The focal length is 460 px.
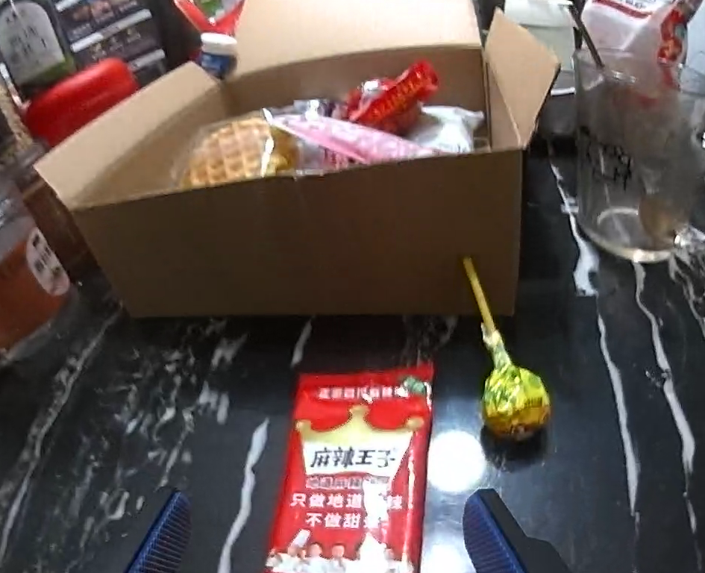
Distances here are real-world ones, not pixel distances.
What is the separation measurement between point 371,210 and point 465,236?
0.135 feet

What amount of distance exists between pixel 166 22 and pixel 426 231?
0.388 m

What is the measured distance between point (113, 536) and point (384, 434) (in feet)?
0.415

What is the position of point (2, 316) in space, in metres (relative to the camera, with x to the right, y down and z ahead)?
(-0.240, 0.010, 0.251)

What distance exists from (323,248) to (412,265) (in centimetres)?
4.0

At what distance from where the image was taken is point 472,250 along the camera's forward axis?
0.642 ft

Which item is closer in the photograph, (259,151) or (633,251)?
(633,251)

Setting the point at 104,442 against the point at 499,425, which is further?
the point at 104,442

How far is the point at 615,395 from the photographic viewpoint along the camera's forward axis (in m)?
0.172

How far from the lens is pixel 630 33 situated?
283 mm

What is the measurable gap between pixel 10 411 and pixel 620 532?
1.111 feet

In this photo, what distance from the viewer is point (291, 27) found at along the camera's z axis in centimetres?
39.2

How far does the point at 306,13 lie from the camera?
0.393m

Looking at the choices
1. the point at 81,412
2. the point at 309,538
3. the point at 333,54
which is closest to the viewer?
the point at 309,538

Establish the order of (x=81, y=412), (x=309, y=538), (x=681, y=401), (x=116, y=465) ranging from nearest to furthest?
(x=309, y=538) < (x=681, y=401) < (x=116, y=465) < (x=81, y=412)

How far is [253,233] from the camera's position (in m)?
0.206

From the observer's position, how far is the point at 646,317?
203 millimetres

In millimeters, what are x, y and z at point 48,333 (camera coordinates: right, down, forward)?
(-218, 25, 277)

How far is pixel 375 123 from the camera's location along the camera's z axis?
0.999 ft

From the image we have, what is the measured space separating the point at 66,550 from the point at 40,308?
0.181 meters

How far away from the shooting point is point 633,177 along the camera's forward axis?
0.664 ft

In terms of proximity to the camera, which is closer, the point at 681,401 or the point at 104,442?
the point at 681,401

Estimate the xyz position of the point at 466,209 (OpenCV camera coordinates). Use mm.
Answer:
(46, -32, 183)
